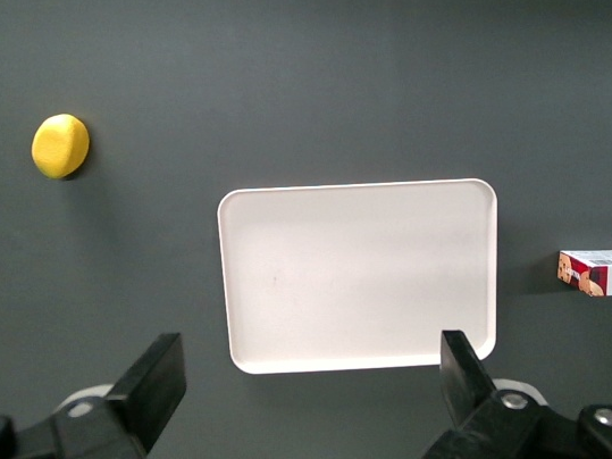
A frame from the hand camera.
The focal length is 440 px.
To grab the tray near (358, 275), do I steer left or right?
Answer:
right
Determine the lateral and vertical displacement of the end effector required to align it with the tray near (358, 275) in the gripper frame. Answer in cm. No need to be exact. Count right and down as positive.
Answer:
[4, 13]
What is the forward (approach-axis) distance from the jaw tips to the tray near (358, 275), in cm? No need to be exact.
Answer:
42
